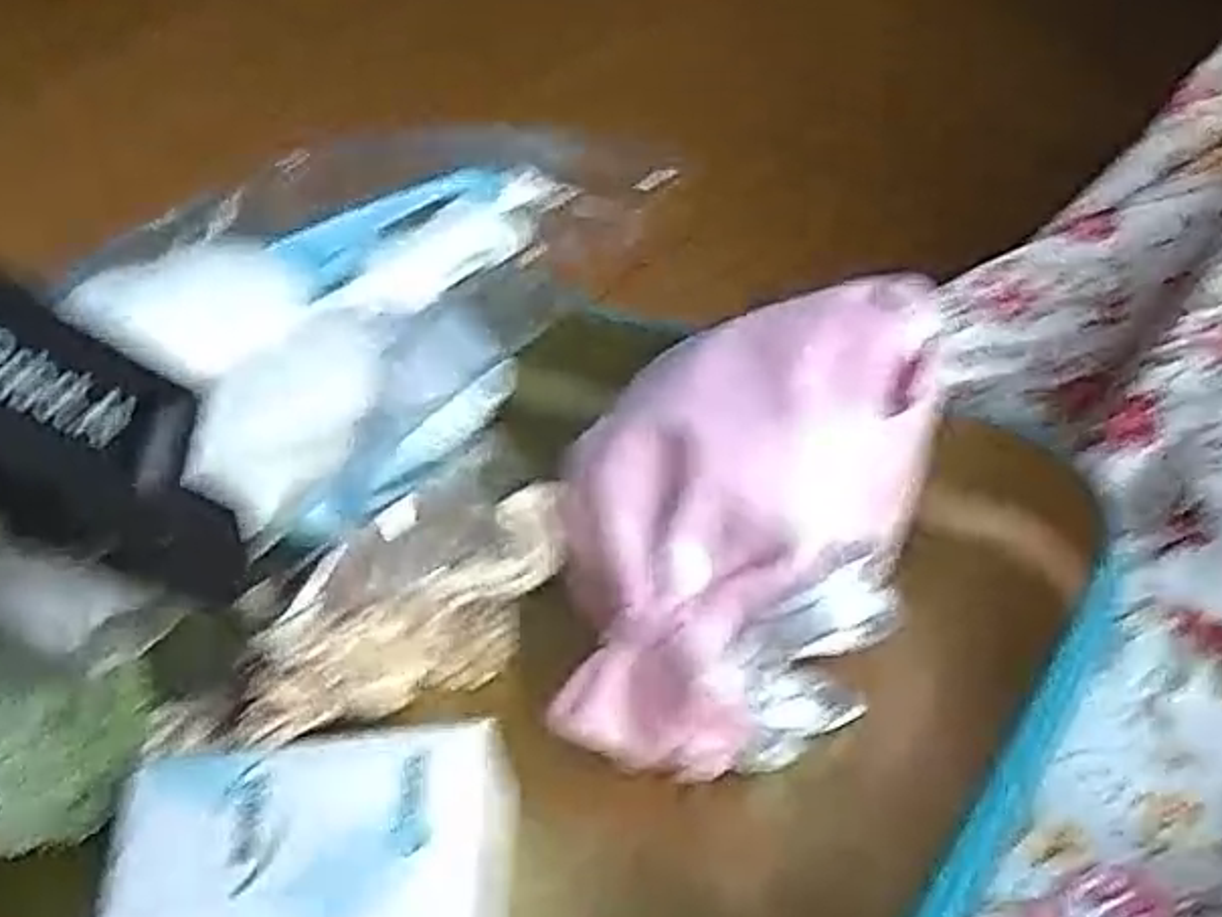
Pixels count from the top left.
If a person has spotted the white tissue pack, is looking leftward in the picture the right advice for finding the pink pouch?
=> No.
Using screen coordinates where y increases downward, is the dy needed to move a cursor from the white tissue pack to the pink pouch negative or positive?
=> Negative.
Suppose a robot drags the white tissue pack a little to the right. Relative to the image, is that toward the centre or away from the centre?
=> Toward the centre.
